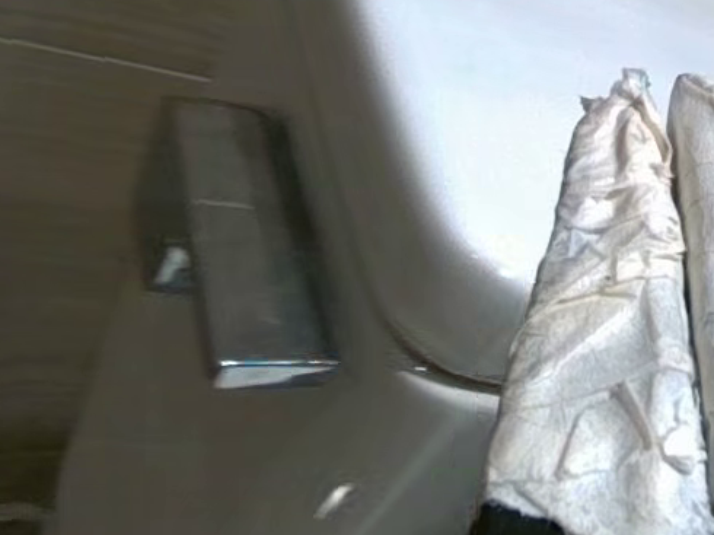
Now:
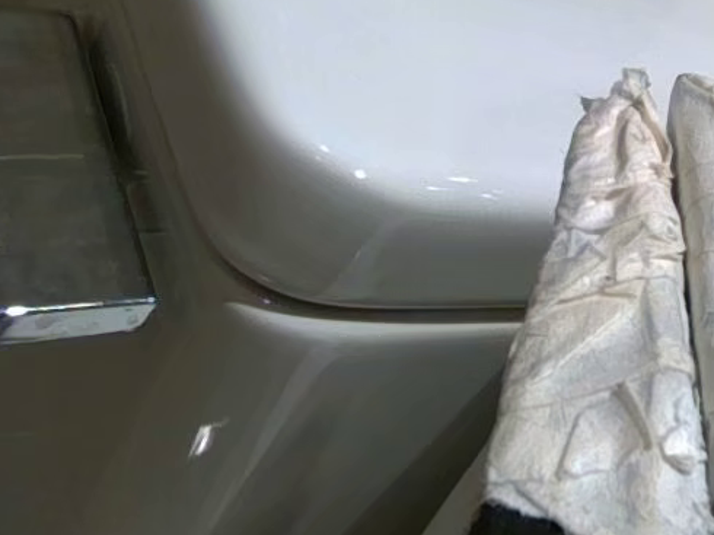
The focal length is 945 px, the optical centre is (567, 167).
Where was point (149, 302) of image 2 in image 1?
[333, 364]
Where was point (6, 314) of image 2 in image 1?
[224, 365]
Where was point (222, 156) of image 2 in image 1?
[404, 251]
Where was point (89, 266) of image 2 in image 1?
[289, 329]
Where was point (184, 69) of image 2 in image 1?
[373, 174]
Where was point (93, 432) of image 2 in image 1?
[250, 462]
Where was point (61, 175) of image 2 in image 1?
[261, 249]
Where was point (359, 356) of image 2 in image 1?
[490, 422]
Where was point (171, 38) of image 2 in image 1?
[361, 146]
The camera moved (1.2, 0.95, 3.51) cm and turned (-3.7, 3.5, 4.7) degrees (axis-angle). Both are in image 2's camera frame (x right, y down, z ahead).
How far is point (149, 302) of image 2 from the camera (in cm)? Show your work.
In image 1: (333, 364)
Lens distortion: small
With the camera's turn undone = (333, 364) rotated by (3.7, -3.5, -4.7) degrees = (289, 325)
Shift in x = 289 - 149 = 140 px
Pixels from centre = 289 - 567 = -278 px
Depth = (focal length * move right - pixels from centre * move ahead) / shift = (945 * 1.2 - (-278) * 3.51) / 140 = (1134 - (-975.78)) / 140 = 2109.78 / 140 = 15.1 cm
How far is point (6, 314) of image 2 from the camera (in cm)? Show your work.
In image 1: (224, 365)
Lens distortion: small
With the camera's turn undone = (224, 365) rotated by (3.7, -3.5, -4.7) degrees = (177, 336)
Shift in x = 177 - 6 = 171 px
Pixels from centre = 177 - 567 = -390 px
Depth = (focal length * move right - pixels from centre * move ahead) / shift = (945 * 1.2 - (-390) * 3.51) / 171 = (1134 - (-1368.9)) / 171 = 2502.9 / 171 = 14.6 cm
